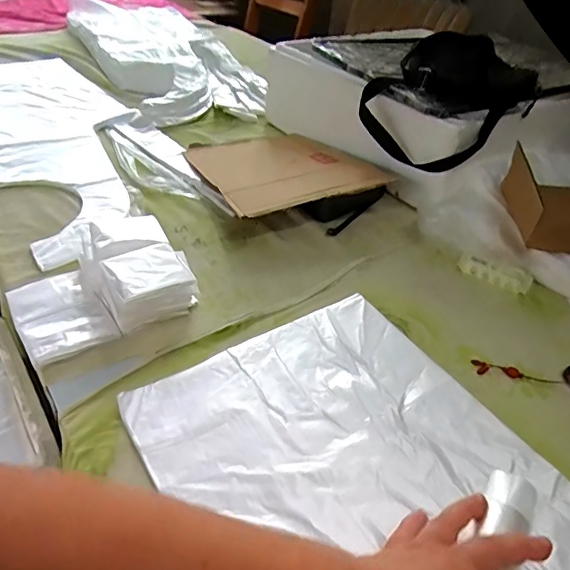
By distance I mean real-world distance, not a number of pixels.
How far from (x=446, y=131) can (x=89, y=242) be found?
0.497 metres

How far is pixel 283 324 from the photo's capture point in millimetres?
577

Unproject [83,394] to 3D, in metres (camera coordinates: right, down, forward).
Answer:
(-0.198, 0.108, 0.485)

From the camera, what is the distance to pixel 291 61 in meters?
0.910

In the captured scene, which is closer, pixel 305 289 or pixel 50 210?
pixel 305 289

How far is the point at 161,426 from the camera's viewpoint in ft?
1.504

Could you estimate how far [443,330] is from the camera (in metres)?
0.587

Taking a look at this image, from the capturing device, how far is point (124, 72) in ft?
3.865

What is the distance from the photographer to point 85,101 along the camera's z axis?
40.76 inches

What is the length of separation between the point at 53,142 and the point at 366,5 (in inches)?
46.70

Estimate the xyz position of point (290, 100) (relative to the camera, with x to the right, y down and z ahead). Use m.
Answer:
(0.011, -0.360, 0.964)

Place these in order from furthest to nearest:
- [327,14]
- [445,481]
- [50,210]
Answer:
[327,14] → [50,210] → [445,481]

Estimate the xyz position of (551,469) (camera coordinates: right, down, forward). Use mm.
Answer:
(241, 168, 447)

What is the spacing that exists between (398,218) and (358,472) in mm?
445

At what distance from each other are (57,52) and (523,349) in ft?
4.208

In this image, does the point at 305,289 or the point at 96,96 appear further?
the point at 96,96

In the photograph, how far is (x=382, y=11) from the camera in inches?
63.78

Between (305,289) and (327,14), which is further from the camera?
(327,14)

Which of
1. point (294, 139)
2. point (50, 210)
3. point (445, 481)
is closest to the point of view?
point (445, 481)

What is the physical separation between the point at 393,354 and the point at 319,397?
10.3cm

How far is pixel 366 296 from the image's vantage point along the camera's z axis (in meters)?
0.623

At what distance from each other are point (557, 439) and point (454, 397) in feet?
0.343

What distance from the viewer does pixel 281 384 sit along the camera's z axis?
1.640 ft
